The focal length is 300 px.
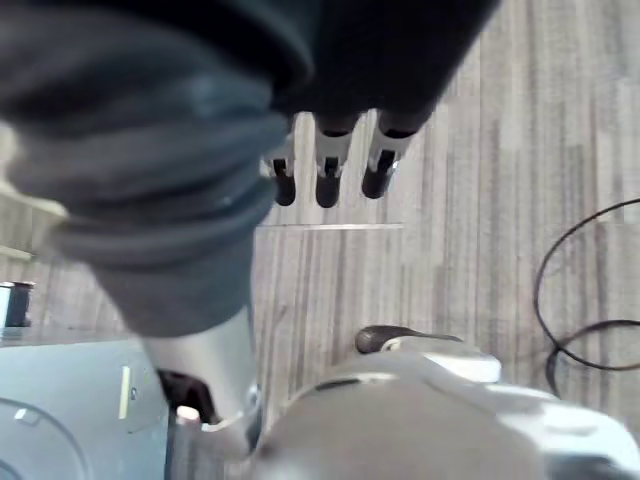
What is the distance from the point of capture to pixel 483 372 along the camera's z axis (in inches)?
7.89

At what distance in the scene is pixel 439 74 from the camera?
0.069 m

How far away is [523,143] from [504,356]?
1.286ft

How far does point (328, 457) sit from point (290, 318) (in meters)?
0.549

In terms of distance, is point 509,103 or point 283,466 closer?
point 283,466

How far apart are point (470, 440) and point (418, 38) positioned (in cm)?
9.6

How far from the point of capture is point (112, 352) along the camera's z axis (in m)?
0.525

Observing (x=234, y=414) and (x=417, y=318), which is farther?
(x=417, y=318)

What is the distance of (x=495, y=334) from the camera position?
527mm

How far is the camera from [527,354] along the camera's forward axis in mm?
509

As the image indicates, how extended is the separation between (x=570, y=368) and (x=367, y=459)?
58.9 cm

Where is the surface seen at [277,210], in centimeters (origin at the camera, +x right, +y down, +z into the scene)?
(-7.5, -9.3, 68.3)

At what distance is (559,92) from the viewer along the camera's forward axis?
1.865ft

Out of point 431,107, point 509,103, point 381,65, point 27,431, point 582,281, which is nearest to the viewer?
point 381,65

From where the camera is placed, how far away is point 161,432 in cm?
62.2

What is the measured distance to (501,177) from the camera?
570 millimetres

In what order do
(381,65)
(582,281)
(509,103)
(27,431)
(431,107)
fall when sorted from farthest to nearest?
1. (509,103)
2. (582,281)
3. (27,431)
4. (431,107)
5. (381,65)

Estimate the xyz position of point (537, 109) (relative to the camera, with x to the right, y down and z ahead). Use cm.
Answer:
(43.0, -27.0, 57.4)

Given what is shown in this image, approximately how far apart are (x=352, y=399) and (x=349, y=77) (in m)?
0.096

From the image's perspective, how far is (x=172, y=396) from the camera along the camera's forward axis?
0.062 metres

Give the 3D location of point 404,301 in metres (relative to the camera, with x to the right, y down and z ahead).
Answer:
(0.178, 0.095, 0.577)

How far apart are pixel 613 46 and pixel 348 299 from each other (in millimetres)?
698

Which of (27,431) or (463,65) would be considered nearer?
(27,431)
